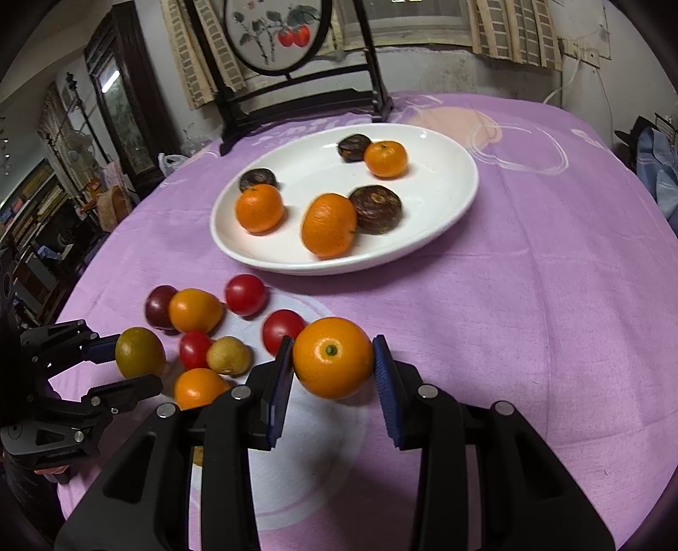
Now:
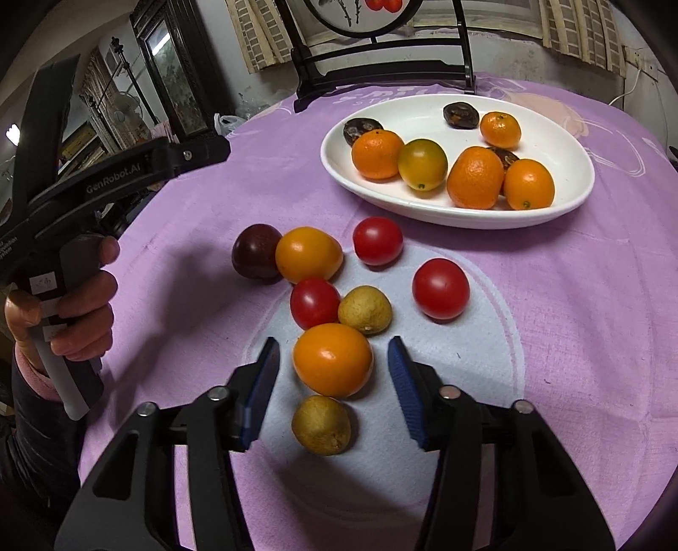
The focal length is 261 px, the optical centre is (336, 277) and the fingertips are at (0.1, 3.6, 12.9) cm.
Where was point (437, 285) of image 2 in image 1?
[277, 333]
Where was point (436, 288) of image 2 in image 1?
[277, 336]
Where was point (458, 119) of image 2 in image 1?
[348, 154]
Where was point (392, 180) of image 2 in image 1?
[271, 231]
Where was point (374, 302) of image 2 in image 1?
[227, 351]
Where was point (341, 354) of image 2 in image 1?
[202, 392]
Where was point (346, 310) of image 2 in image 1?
[209, 358]
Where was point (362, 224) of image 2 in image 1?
[231, 282]
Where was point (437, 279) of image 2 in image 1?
[278, 328]
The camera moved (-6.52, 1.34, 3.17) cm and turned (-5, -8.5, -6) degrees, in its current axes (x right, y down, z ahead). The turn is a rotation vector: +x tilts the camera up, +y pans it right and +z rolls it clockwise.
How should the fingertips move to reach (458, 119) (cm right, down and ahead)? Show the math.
In image 1: (348, 154)
Lens distortion: too large to triangulate
Depth ~ 22.7 cm
Right of the camera ~ 13.5 cm
Down from the camera ~ -17.4 cm
Offset = (right, down, depth) - fingertips = (13.5, -17.4, 22.7) - (0.1, 3.6, 12.9) = (13.4, -21.0, 9.8) cm
Would the fingertips close on that exact spot? no
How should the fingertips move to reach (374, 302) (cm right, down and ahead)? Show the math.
In image 1: (227, 351)
Lens distortion: too large to triangulate
Depth ~ 12.4 cm
Right of the camera = (x - centre x) * depth / focal length = (374 - 336) * 12.4 / 261 = 1.8 cm
Down from the camera = (y - centre y) * depth / focal length = (302 - 277) * 12.4 / 261 = 1.2 cm
Offset = (right, down, depth) - fingertips = (1.8, 1.2, 12.4) - (0.1, 3.6, 12.9) = (1.7, -2.4, -0.5) cm
Would the fingertips close on that exact spot? no
